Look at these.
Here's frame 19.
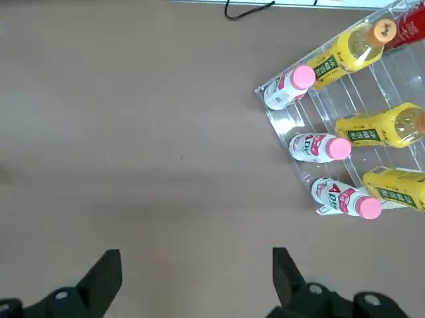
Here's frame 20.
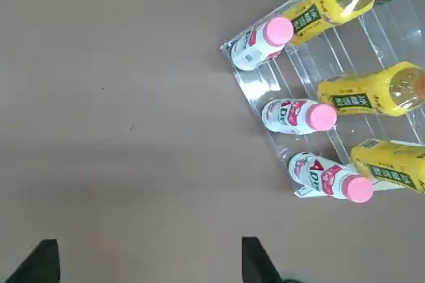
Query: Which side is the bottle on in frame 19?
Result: Right
